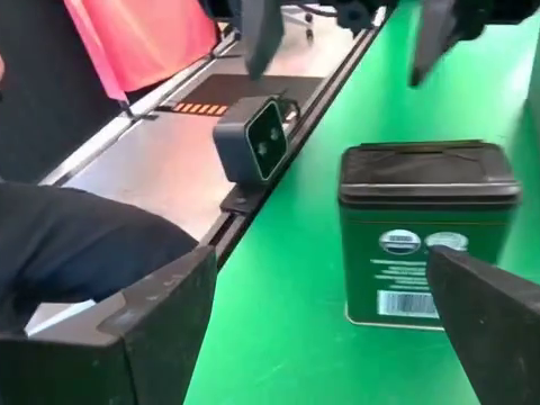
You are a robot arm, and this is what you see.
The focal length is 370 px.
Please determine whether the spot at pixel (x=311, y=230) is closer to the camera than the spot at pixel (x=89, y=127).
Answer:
yes
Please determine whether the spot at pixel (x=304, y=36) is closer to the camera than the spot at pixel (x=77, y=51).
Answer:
no
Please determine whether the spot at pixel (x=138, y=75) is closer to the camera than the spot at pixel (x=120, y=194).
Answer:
no
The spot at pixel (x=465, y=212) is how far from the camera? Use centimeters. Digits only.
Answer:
11
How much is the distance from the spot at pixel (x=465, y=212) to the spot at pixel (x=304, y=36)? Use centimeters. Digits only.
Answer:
288
